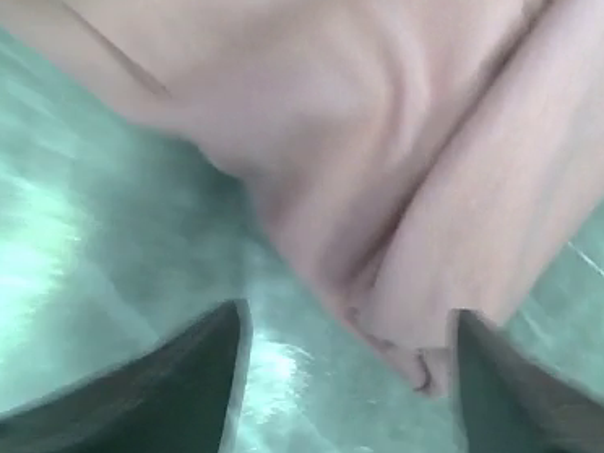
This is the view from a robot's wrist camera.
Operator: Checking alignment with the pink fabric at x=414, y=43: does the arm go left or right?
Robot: Right, that's it.
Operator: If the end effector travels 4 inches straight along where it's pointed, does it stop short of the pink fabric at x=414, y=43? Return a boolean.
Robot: true
